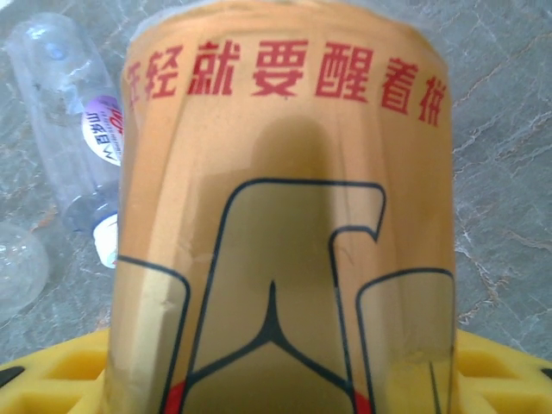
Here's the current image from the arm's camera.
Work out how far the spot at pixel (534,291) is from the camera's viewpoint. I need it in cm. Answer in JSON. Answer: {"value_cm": 13.9}
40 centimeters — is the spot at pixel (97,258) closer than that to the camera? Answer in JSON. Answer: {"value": true}
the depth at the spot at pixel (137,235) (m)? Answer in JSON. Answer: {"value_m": 0.058}
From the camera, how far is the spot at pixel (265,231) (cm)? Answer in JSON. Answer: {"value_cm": 5.6}
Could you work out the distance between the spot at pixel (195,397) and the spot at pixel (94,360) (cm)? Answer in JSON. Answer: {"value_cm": 2.8}
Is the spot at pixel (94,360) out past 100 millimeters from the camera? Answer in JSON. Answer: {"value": false}
